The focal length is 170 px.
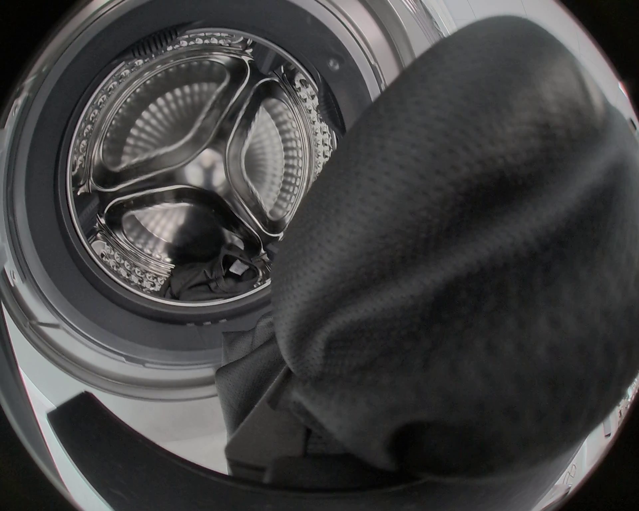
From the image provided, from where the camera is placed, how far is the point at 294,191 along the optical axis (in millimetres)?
438

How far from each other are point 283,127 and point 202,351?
44.6 cm

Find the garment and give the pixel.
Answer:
[466, 266]

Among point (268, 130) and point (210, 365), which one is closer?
point (210, 365)

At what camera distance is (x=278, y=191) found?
0.424 m

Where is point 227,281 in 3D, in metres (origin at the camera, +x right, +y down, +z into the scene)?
(-0.136, 0.041, 0.237)

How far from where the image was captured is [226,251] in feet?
0.749

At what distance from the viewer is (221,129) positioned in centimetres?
25.2

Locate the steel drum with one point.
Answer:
(166,133)

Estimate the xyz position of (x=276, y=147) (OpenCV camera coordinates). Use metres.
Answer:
(-0.102, -0.255, 0.364)

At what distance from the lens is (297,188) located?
437 millimetres

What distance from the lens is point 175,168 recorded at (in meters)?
0.242

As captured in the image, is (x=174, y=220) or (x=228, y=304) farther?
(x=174, y=220)

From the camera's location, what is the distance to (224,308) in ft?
0.642

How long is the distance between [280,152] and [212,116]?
0.586 ft

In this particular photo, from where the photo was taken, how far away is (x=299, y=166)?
0.410 m

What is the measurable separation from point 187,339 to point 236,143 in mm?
340

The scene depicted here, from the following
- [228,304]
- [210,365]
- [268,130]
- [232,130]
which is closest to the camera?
[210,365]

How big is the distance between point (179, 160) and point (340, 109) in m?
0.296
